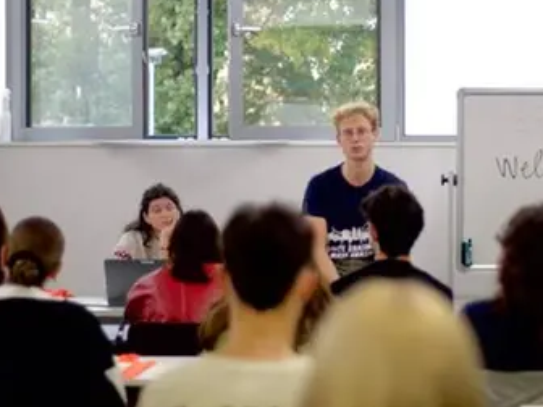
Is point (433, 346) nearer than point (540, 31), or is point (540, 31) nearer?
point (433, 346)

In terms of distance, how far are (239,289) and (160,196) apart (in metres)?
4.47

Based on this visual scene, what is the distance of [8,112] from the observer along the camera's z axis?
828 cm

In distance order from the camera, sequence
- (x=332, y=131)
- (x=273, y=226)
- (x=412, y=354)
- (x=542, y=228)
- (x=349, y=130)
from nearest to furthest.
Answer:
(x=412, y=354)
(x=273, y=226)
(x=542, y=228)
(x=349, y=130)
(x=332, y=131)

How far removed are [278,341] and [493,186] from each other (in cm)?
481

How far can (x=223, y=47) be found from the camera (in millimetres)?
8218

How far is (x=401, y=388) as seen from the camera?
1.36 metres

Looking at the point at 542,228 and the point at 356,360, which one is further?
the point at 542,228

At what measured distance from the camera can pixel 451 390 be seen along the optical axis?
1.38 m

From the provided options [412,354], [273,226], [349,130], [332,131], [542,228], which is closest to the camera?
[412,354]

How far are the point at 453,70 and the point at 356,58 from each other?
0.56 m

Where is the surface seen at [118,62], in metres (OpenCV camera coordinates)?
(-0.88, -0.82, 8.30)

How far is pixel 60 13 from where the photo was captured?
835 centimetres

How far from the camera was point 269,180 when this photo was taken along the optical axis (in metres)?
7.88

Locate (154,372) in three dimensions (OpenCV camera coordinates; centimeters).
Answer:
(-36, 52, 439)

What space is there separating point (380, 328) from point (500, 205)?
5.93 metres

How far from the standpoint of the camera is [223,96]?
26.9ft

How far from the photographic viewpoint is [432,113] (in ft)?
26.6

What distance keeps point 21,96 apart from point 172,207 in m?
1.78

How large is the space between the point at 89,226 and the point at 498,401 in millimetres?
4805

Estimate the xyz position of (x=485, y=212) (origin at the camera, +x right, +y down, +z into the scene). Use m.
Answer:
(1.11, 0.04, 7.22)

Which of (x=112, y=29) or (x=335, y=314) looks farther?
(x=112, y=29)

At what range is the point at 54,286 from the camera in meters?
7.87
